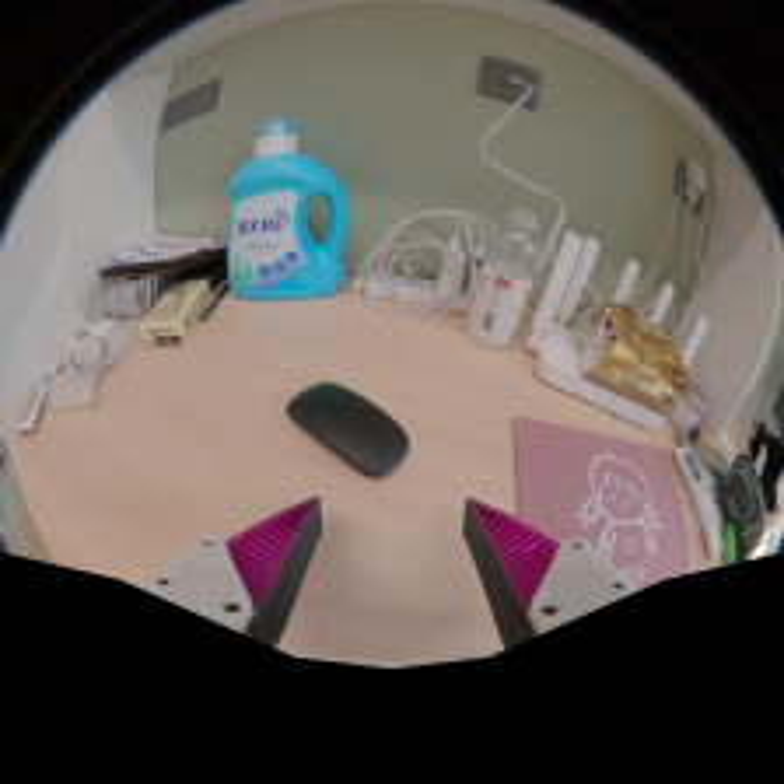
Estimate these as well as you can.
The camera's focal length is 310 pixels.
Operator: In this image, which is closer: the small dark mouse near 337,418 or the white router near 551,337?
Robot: the small dark mouse
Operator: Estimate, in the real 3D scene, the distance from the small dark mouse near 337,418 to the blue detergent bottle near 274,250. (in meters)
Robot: ~0.268 meters
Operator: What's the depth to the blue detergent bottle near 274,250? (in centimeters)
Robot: ~36.5 centimeters
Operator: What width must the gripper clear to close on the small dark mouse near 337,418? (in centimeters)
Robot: ~4.9 centimeters
